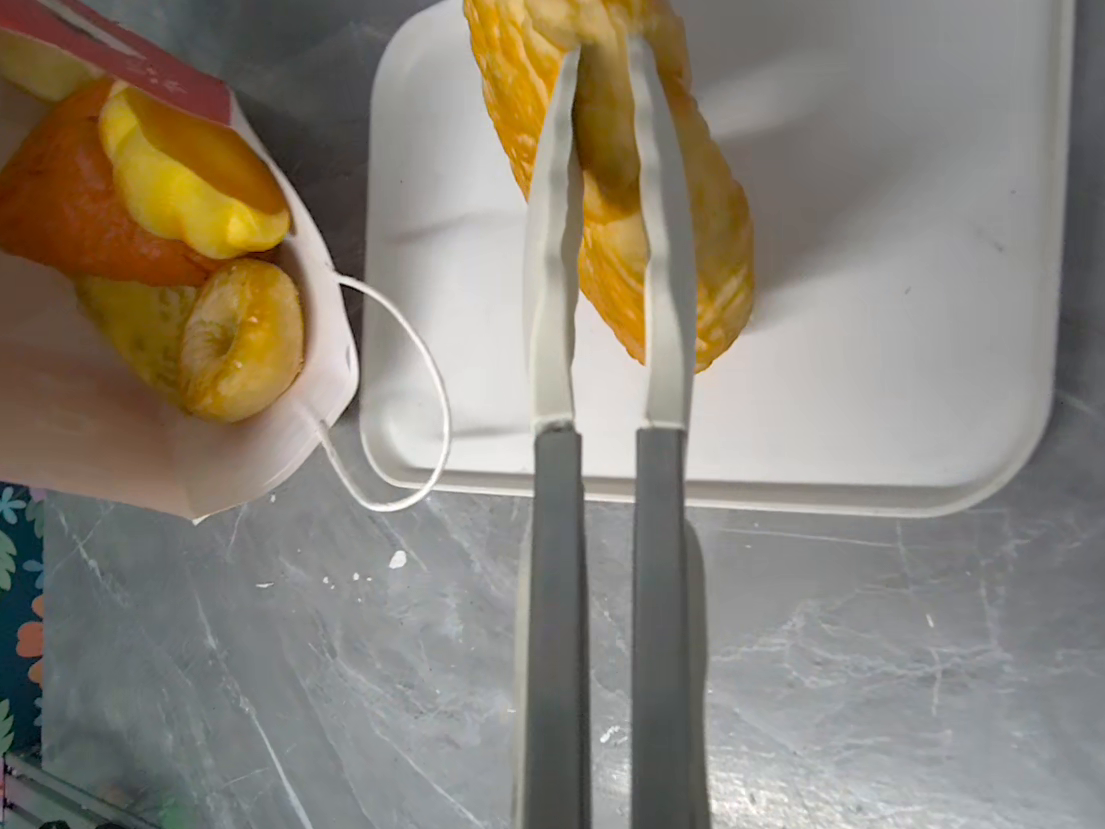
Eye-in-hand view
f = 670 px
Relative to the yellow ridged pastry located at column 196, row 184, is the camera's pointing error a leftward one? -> No
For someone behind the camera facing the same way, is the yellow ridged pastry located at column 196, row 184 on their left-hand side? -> Yes
